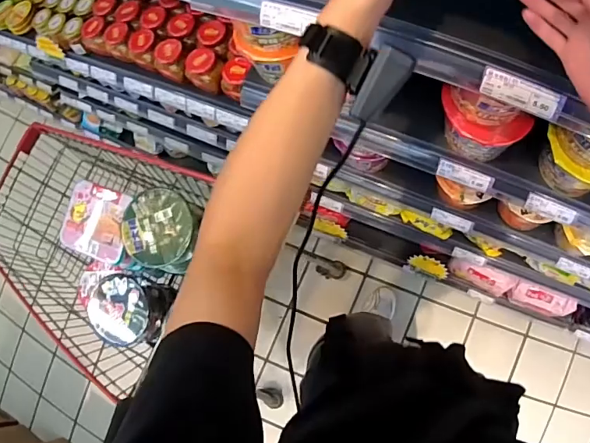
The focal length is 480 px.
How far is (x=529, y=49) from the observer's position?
48.4cm

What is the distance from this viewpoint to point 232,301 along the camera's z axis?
0.371 m

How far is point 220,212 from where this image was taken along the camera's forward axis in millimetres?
382

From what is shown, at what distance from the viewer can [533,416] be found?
1.520m

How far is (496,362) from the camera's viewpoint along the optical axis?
154.1cm

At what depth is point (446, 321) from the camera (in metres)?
1.614

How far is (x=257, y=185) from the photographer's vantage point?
373 mm

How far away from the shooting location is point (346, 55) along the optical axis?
1.255ft

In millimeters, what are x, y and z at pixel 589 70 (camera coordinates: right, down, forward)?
(244, -124, 332)

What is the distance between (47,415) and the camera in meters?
1.664
